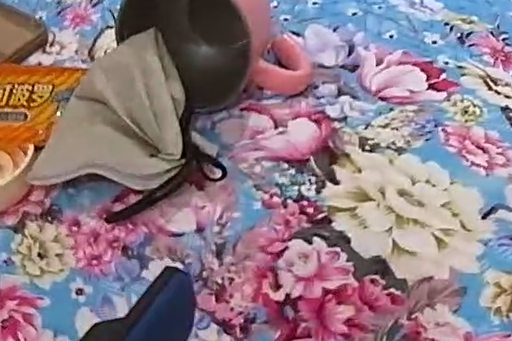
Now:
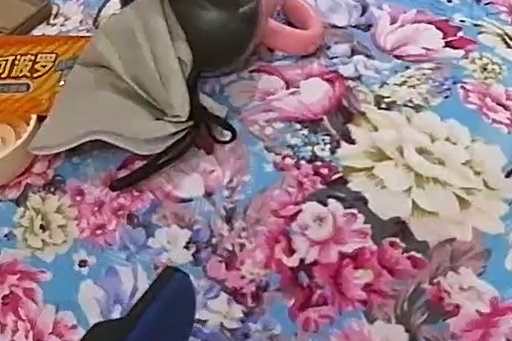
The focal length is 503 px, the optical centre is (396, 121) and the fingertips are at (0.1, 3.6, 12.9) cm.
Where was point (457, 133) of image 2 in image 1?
[437, 176]
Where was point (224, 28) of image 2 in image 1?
[216, 66]
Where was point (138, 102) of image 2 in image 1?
[133, 139]
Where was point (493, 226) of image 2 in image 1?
[469, 266]
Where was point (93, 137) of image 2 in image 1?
[89, 171]
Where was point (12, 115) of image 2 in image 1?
[10, 143]
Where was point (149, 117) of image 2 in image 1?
[143, 154]
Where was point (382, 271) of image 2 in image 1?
[363, 307]
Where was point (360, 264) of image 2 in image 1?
[342, 299]
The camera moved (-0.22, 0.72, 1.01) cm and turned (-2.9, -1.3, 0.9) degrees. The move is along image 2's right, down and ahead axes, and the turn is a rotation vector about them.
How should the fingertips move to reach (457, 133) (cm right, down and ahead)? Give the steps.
In image 1: (437, 176)
Lens distortion: small
With the camera's turn undone = (437, 176) rotated by (2.9, 1.3, -0.9) degrees = (449, 150)
Shift in y = 150 − 133 = 17 px
Pixels from centre = 150 − 121 = 29 px
Depth = (focal length × move down − pixels from centre × move ahead) ÷ shift = (503 × 0.72 − 29 × 1.01) ÷ 17 = (362.16 − 29.29) ÷ 17 = 332.87 ÷ 17 = 19.6 cm
Right of the camera = (x − centre x) × depth ÷ focal length = (457 − 396) × 19.6 ÷ 503 = 2.4 cm
Down from the camera = (y − centre y) × depth ÷ focal length = (133 − 121) × 19.6 ÷ 503 = 0.5 cm
Offset = (right, down, depth) − fingertips = (2.4, 0.5, 19.6) − (0.1, 3.6, 12.9) = (2.3, -3.1, 6.7) cm
Between the fingers? no
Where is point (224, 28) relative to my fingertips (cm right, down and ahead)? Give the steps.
In image 1: (216, 66)
Lens distortion: too large to triangulate
Depth ≈ 24.5 cm
Right of the camera ≈ -8.9 cm
Down from the camera ≈ -4.8 cm
Offset = (right, down, depth) − fingertips = (-8.9, -4.8, 24.5) − (0.1, 3.6, 12.9) = (-9.0, -8.4, 11.6) cm
Between the fingers? no
